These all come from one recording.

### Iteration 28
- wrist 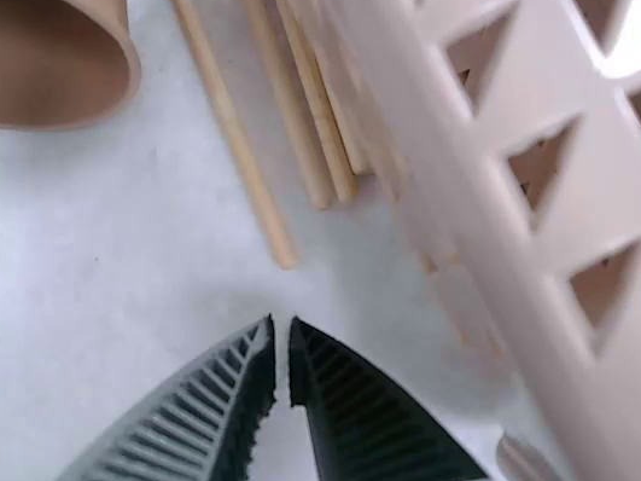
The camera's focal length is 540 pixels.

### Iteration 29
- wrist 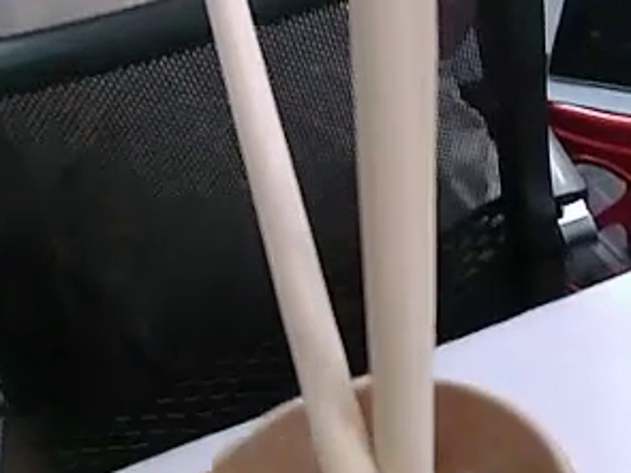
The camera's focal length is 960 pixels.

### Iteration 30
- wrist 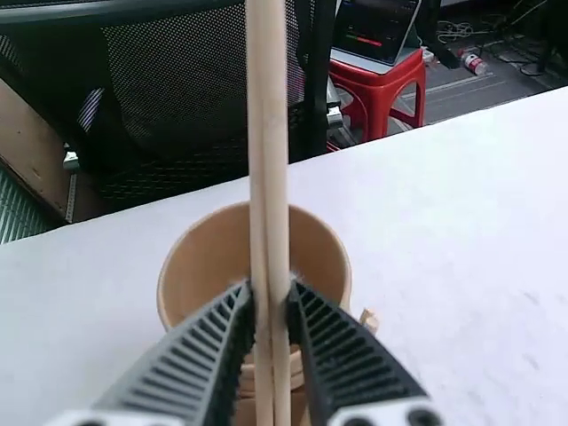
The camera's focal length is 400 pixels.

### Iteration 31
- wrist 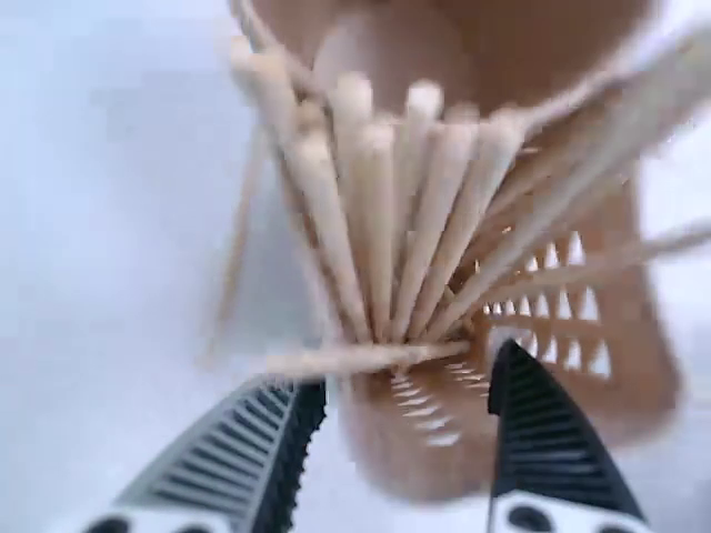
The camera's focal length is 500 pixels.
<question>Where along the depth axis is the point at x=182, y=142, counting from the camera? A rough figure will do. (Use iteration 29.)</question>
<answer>~629 millimetres</answer>
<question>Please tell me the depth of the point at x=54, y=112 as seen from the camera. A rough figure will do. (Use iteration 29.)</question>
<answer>~599 millimetres</answer>
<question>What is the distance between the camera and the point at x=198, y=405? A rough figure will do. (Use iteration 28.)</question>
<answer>~98 millimetres</answer>
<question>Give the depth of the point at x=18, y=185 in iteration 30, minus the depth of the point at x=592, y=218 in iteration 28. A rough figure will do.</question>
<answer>996 millimetres</answer>
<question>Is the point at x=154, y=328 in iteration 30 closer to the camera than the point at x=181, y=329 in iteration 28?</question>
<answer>No</answer>
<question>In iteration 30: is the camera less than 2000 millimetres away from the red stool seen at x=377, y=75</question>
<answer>Yes</answer>
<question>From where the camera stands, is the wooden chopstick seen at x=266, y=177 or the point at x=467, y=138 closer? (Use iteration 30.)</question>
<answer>The wooden chopstick seen at x=266, y=177</answer>
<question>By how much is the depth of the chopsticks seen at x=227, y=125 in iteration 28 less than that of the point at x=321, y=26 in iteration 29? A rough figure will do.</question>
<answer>426 millimetres</answer>
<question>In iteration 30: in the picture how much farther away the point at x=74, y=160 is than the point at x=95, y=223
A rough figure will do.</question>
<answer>~280 millimetres</answer>
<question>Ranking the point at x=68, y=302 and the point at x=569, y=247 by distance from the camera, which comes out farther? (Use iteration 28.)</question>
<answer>The point at x=68, y=302</answer>
